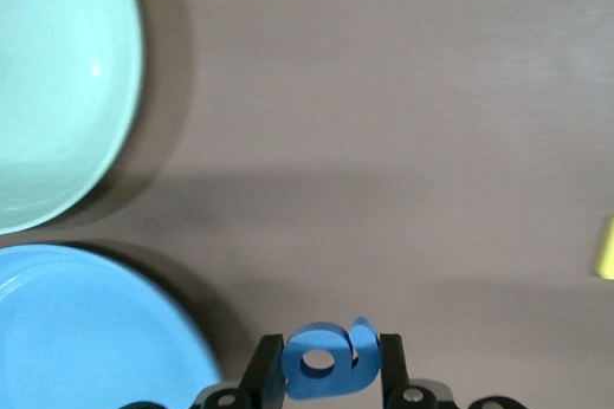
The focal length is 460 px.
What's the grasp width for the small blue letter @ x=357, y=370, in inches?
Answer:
Probably around 1.3 inches.
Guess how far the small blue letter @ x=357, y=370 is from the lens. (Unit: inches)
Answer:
Around 5.8 inches.
